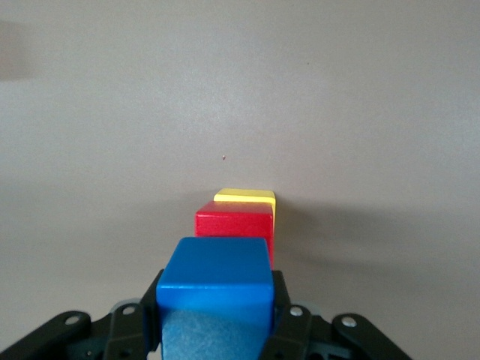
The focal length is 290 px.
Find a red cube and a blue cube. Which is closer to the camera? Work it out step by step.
Red cube: pixel (234, 223), depth ≈ 17.8 cm
Blue cube: pixel (217, 281), depth ≈ 12.5 cm
Depths: 12.5 < 17.8
Closer: blue cube
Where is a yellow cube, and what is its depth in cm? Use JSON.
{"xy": [244, 196], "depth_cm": 23.4}
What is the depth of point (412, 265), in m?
0.27
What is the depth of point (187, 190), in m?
0.28
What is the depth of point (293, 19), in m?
0.26
